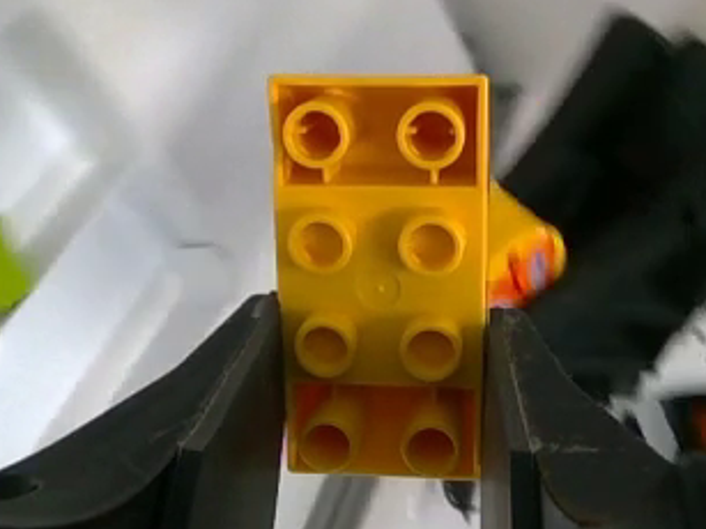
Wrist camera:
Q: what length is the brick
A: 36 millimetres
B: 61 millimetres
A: B
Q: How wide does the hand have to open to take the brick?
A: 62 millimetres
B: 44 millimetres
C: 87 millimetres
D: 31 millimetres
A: D
